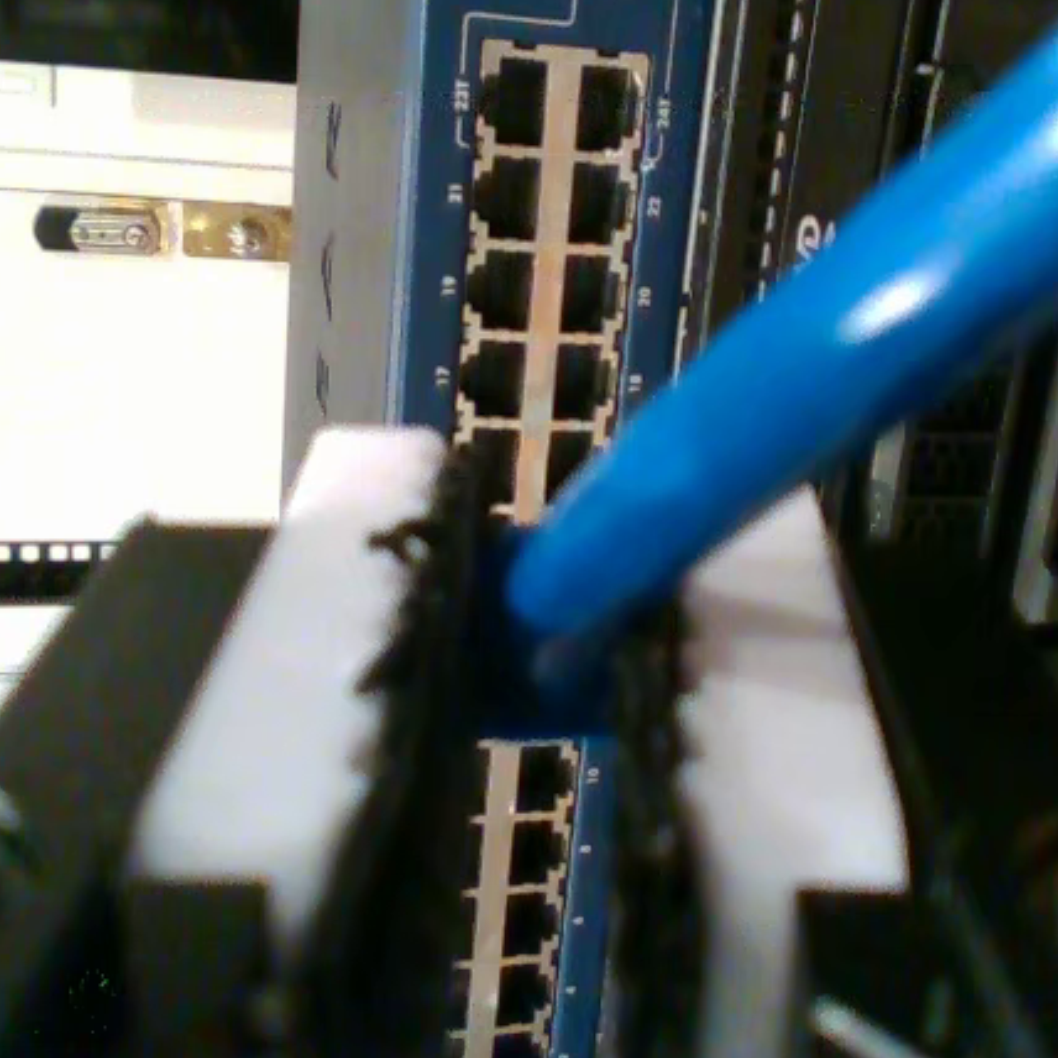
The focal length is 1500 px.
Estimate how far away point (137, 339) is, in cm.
231.9
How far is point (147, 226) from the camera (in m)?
2.297
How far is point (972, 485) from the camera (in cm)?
24.6
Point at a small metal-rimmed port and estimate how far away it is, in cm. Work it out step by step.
Pixel: (515, 95)
Edges: (514, 58), (514, 144)
Size in the image = 144 − 58 = 86 px
Real size ≈ 1.3 cm
Distance from the camera = focal length × real size / size in the image = 1500 × 1.3 / 86 = 22.7 cm
